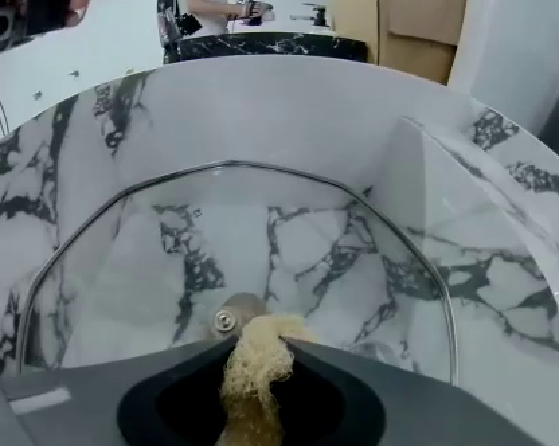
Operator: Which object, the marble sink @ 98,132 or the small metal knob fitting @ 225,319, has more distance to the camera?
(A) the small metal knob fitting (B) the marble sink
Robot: B
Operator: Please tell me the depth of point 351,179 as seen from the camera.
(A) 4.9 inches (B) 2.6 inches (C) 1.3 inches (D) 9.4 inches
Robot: D
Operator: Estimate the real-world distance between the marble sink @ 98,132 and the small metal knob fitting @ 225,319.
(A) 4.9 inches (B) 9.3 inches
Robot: B
